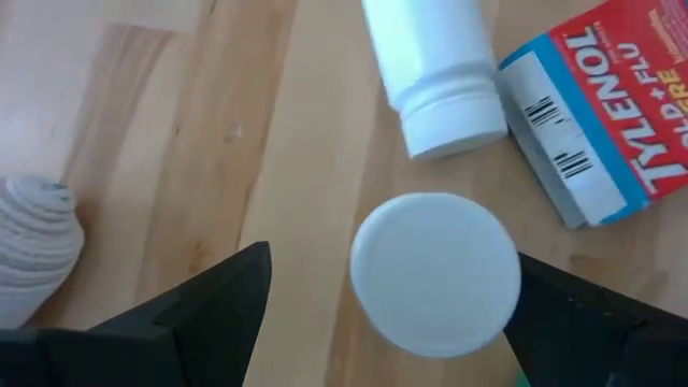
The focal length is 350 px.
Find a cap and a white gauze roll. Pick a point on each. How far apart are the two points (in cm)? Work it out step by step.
Cap: at (435, 268), depth ≈ 6.6 cm
White gauze roll: at (41, 231), depth ≈ 11.7 cm
Gap across the image ≈ 12.1 cm
Depth gap = 11.7 − 6.6 = 5.1 cm
Distance = √(gap across the image² + depth gap²) = √(12.1² + 5.1²) = 13.1 cm
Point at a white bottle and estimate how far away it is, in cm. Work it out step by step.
Location: (431, 39)
Opposite edges: (385, 83), (493, 54)
Size in pixels = √((493 − 385)² + (83 − 54)²) = 112 px
True size ≈ 3.6 cm
Distance from the camera = focal length × true size / size in pixels = 350 × 3.6 / 112 = 11.2 cm
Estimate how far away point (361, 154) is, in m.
0.139
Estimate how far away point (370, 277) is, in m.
0.067
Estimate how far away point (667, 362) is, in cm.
5.2
